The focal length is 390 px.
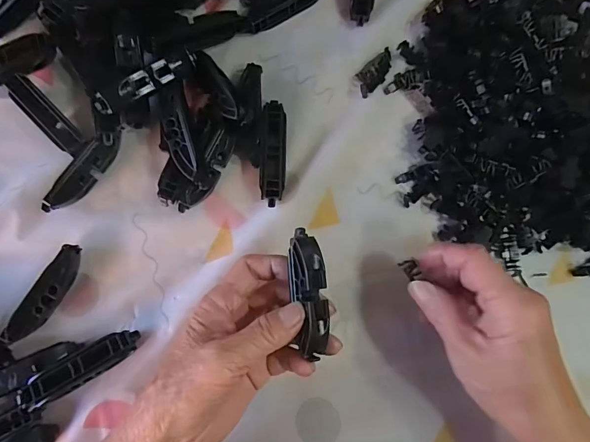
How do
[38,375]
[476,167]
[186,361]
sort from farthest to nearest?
[476,167] > [38,375] > [186,361]

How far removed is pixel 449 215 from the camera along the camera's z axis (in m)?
0.320

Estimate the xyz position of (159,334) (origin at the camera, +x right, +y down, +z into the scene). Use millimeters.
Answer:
(-99, 83, 284)

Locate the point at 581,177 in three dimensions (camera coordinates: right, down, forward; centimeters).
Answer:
(21.6, -3.3, 30.4)

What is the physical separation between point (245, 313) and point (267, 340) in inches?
1.43

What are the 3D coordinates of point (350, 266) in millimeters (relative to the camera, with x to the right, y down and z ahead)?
(44, 36, 311)

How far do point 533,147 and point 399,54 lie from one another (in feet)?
0.419

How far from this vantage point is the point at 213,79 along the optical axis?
0.289 meters

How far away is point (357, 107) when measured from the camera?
326 millimetres

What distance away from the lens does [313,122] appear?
0.320 m

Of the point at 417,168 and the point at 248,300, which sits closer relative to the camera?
the point at 248,300

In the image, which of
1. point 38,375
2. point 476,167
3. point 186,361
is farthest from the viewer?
point 476,167

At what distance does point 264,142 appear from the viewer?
299 millimetres

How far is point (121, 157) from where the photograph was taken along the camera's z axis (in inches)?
11.91

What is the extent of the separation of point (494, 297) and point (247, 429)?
0.187 m

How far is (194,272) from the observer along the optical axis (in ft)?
0.966

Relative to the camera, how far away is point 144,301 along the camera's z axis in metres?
0.291

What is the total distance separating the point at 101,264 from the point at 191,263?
67 millimetres

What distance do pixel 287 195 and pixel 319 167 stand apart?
37 millimetres

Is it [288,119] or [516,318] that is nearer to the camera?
[516,318]

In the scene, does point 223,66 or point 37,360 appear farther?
point 223,66

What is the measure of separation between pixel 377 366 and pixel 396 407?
1.19 inches

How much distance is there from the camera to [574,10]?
1.027ft
